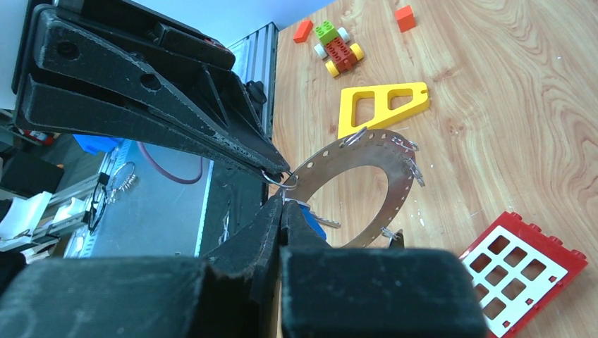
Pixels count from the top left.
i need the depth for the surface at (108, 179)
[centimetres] Roughly 79.4 cm.
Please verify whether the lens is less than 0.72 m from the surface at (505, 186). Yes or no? Yes.
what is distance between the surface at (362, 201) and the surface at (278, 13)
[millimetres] Roughly 541 mm.
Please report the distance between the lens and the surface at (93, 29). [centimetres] Roughly 13.2 cm.
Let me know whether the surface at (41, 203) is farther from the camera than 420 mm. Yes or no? Yes.
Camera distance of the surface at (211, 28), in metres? Roughly 0.754 m.
